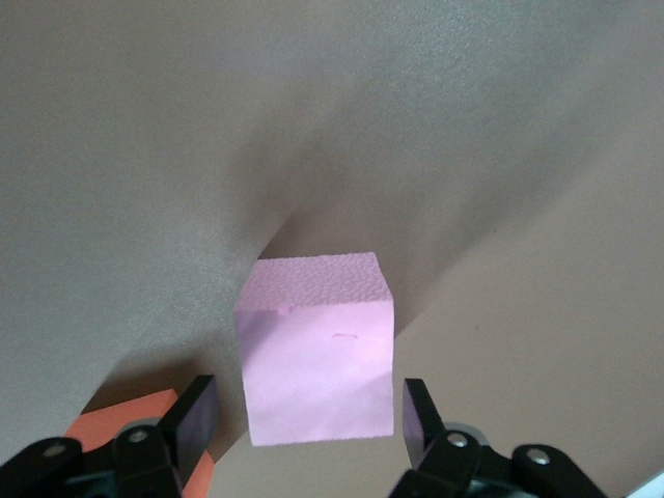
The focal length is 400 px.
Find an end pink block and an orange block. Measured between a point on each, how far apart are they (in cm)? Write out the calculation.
End pink block: pixel (314, 316), depth ≈ 14.9 cm
Orange block: pixel (95, 427), depth ≈ 20.8 cm
Offset in the image plane ≈ 13.5 cm
Depth offset = 20.8 - 14.9 = 5.9 cm
Distance = √(offset in the image plane² + depth offset²) = √(13.5² + 5.9²) = 14.7 cm
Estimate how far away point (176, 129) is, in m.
0.183
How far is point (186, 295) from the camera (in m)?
0.208
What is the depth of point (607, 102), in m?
0.185
